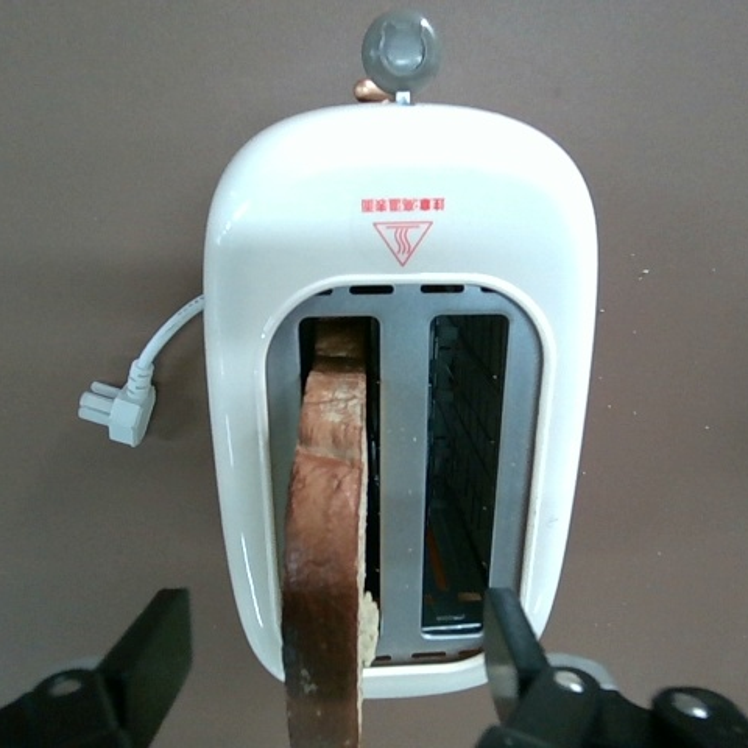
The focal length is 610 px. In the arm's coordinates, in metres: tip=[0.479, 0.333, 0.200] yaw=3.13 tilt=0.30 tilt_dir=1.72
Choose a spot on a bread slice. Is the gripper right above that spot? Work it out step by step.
Bread slice: at (328, 608)
Going straight down, the gripper lands at: (338, 609)
Error right in the image ≈ -0.001 m
Error up in the image ≈ 0.017 m
Image right, in the arm's axes = (cos(yaw), sin(yaw)) = (cos(3.13), sin(3.13)) = (-1.000, 0.012)
Image up, in the arm's axes = (-sin(yaw), cos(yaw)) = (-0.012, -1.000)
Move = error right × image right + error up × image up = -0.001 × (-1.000, 0.012) + 0.017 × (-0.012, -1.000) = (0.001, -0.017) m
Goal = tip + move = (0.479, 0.333) + (0.001, -0.017) = (0.480, 0.316) m
Length of the move = √(0.001² + (-0.017)²) = 0.017 m
Lined up (within 0.02 m)? 0.017 < 0.02, so yes
